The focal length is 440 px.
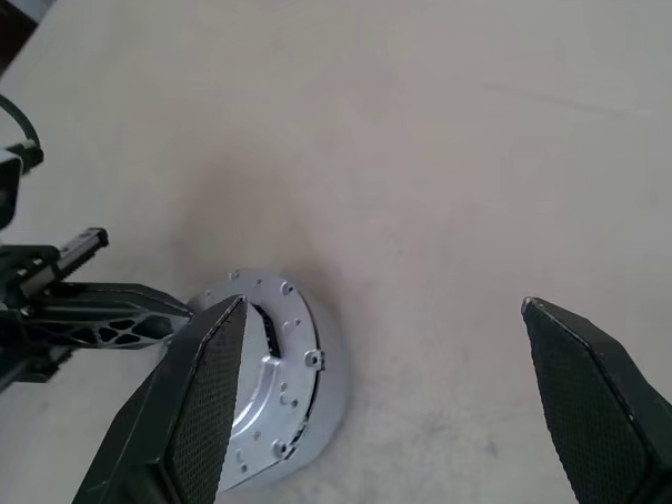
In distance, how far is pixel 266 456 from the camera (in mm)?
157

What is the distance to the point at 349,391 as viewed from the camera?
0.18 m

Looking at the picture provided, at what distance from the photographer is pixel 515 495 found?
0.464 ft

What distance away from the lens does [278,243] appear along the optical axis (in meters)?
0.23

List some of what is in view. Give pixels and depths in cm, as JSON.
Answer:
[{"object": "housing", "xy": [276, 380], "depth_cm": 16.7}]

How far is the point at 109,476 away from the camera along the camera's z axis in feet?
0.19

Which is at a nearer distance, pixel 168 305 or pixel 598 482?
pixel 598 482

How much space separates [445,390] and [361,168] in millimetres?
117

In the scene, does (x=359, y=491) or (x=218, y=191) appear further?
(x=218, y=191)

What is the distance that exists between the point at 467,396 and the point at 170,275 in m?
0.18

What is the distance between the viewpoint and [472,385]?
0.528ft

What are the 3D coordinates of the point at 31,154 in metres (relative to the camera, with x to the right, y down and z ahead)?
(-0.145, -0.046, 0.205)

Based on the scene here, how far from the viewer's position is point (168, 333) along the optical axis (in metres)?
0.19

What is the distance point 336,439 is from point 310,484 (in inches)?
0.79

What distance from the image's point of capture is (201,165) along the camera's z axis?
0.29 metres

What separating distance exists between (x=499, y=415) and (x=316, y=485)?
0.08m

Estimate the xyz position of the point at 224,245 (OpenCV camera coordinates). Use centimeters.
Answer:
(-6.3, -0.4, 24.7)

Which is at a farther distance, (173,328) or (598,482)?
(173,328)
